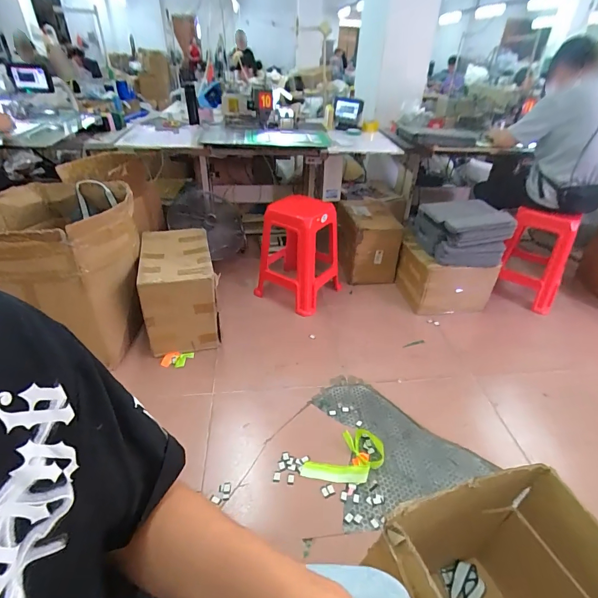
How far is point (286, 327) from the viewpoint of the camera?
6.001 feet

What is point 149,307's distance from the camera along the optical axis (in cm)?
145.7

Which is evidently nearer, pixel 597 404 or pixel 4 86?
pixel 597 404

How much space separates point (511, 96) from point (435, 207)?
1.067m

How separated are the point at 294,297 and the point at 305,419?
772 mm

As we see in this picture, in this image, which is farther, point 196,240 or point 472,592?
point 196,240

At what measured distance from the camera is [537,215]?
1.883 meters

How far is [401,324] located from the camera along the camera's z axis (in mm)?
1857

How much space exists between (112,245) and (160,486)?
124.9 cm

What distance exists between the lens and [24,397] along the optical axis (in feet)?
0.696

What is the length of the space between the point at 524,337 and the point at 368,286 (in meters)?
0.865

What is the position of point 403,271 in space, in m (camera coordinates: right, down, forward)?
(0.600, -0.155, 2.028)

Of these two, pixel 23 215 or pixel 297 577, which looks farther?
pixel 23 215

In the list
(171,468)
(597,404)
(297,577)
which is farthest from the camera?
(597,404)

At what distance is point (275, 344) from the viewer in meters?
1.731

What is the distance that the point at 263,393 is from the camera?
58.38 inches

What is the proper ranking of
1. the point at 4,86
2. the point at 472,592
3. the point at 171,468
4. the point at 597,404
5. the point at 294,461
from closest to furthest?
the point at 171,468 → the point at 472,592 → the point at 294,461 → the point at 597,404 → the point at 4,86

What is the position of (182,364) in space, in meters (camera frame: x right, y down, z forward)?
(-0.530, 0.300, 1.607)

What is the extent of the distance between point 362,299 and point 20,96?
2.091 metres

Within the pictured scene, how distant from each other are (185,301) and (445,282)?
4.336ft

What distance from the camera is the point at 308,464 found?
48.16 inches

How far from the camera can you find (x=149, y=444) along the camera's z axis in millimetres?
334

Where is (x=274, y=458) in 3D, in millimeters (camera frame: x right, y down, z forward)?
(-86, 563, 1243)
